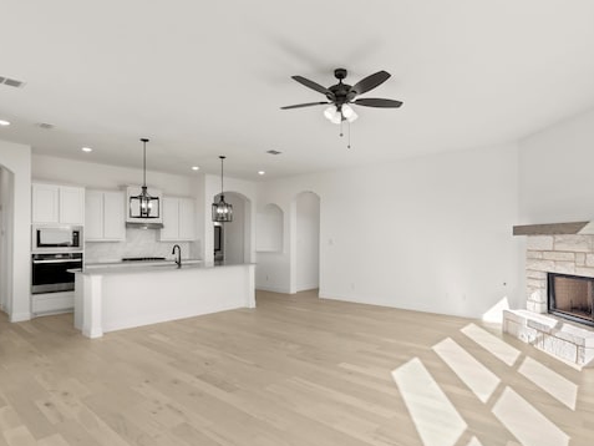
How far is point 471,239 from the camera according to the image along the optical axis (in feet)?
18.9

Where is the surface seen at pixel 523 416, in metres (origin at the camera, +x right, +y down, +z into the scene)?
(1.70, 1.45, 2.50)

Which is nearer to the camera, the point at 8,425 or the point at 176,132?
the point at 8,425

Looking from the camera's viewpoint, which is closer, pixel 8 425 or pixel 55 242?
pixel 8 425

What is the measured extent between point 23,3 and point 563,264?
551 centimetres

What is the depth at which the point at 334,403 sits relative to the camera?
2892 millimetres

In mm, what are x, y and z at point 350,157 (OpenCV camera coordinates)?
(1023, -1213, 6806)

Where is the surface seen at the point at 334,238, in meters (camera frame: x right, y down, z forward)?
(0.85, 0.35, 8.01)

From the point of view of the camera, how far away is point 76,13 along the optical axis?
266cm

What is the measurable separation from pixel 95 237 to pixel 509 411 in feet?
24.7

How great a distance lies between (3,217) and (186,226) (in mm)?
3148

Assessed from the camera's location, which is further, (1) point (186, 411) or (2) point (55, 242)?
(2) point (55, 242)

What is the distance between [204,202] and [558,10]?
741 cm

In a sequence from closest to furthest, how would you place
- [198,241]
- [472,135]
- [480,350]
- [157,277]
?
[480,350], [472,135], [157,277], [198,241]

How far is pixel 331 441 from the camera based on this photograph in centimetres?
234

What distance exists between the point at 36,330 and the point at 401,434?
17.9 ft

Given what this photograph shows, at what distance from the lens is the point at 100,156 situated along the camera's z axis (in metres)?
7.15

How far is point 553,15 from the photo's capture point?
2.35 metres

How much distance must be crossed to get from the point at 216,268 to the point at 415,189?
154 inches

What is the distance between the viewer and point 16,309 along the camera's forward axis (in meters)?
6.23

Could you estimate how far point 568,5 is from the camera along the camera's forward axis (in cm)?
225

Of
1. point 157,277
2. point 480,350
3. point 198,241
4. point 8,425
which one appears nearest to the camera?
point 8,425

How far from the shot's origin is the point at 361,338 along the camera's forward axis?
4774mm
